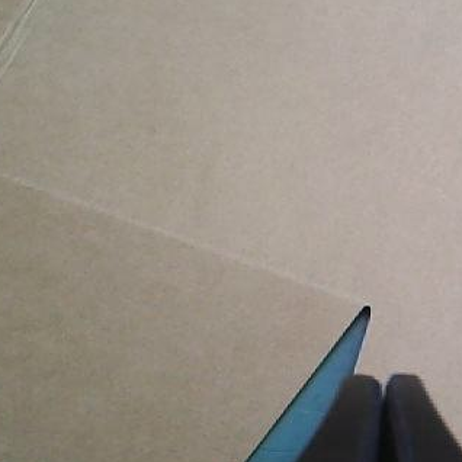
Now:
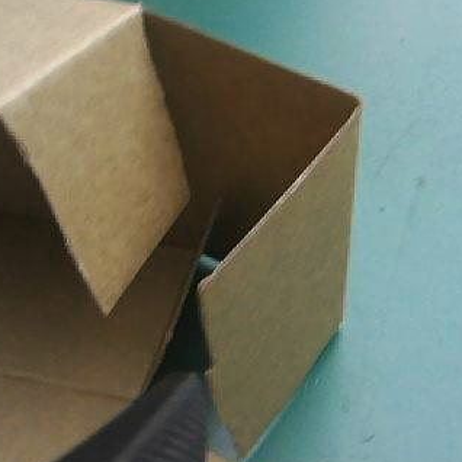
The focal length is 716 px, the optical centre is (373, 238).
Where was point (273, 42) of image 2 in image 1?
out of view
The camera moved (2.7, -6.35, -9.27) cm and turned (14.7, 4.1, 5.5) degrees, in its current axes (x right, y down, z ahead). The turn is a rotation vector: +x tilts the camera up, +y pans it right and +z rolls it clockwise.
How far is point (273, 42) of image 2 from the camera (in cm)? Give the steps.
Same point in image 1: out of view, so can't triangulate
Depth by eye ≈ 56.7 cm
